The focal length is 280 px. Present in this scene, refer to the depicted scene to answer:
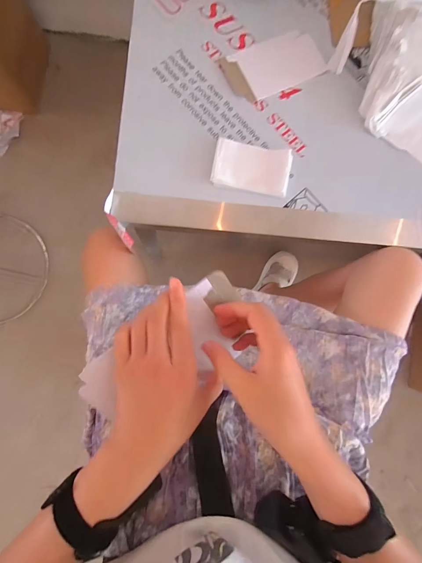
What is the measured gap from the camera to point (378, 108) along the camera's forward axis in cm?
50.9

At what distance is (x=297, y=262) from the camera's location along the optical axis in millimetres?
939

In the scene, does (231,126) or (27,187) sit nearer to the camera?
(231,126)

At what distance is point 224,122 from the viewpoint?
1.679ft

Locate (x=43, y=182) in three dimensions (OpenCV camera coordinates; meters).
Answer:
(-0.621, -0.367, 1.053)

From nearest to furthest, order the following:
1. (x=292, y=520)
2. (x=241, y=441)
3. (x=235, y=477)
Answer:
(x=292, y=520) → (x=235, y=477) → (x=241, y=441)

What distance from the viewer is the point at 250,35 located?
538mm

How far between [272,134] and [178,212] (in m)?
0.227

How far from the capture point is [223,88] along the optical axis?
52.1 centimetres

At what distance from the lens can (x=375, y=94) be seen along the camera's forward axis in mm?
501

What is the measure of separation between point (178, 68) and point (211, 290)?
467 mm

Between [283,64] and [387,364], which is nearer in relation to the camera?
[387,364]

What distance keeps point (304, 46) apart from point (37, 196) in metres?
0.973

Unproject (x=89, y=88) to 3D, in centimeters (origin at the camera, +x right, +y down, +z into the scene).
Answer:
(-45.2, -72.1, 105.8)

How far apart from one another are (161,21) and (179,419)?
0.672 meters

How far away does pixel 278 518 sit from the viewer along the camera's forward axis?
249mm

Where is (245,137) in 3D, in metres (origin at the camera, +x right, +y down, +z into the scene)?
(0.062, -0.260, 0.513)

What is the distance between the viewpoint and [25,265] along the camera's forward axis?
982 millimetres

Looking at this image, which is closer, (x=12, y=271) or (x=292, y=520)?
(x=292, y=520)

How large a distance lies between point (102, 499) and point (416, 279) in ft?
1.697

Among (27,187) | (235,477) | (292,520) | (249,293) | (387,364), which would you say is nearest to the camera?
(292,520)

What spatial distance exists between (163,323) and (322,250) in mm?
760

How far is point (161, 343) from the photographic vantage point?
0.251 meters
